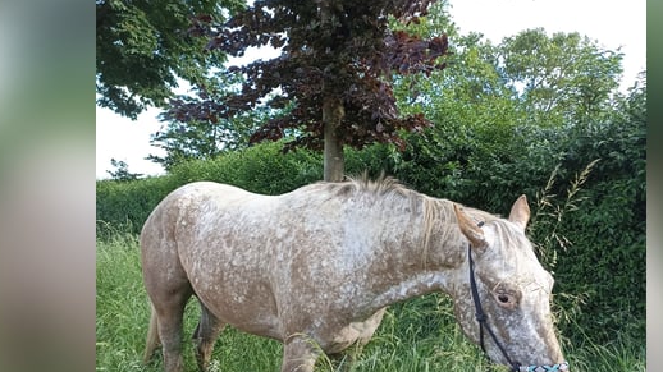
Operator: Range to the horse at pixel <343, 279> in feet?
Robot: 8.6
